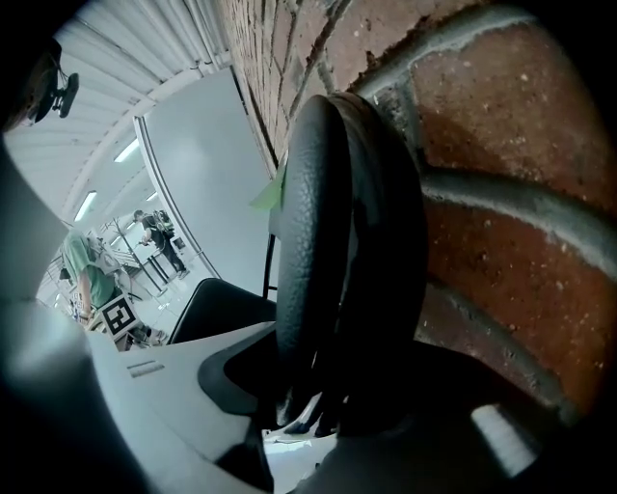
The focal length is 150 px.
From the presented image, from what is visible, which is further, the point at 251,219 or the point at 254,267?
the point at 254,267

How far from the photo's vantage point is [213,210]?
24.63 inches

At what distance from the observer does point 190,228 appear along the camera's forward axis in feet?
2.043

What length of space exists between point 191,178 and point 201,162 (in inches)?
3.48

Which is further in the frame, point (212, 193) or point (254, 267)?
point (254, 267)

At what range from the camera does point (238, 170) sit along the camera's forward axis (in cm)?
58.2

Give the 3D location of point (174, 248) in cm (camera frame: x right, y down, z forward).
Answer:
(-329.6, -7.6, 284.9)

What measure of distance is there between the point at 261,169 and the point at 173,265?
370.6 cm

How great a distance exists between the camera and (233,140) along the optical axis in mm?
518

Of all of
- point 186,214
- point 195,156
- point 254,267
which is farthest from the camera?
point 254,267

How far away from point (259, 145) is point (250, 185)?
0.637 ft

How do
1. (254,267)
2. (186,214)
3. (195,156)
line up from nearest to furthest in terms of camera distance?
1. (195,156)
2. (186,214)
3. (254,267)

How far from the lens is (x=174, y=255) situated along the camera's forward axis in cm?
272.7

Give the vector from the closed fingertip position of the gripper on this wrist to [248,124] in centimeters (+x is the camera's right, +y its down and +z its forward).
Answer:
(-26.4, -62.0, 39.7)

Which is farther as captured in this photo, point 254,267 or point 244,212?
point 254,267

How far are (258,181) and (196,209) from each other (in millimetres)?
342

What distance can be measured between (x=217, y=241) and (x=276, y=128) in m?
0.600

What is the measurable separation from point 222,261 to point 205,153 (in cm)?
55.5

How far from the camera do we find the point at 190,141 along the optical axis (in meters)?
0.459

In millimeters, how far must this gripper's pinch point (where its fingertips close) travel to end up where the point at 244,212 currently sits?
689

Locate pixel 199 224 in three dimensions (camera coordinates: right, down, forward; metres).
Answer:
(-0.554, -0.137, 0.629)

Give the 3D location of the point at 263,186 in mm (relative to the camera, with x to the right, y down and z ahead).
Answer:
(-215, -308, 644)

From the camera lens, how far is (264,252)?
2.575 ft

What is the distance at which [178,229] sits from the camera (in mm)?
594

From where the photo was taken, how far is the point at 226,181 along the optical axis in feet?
1.930
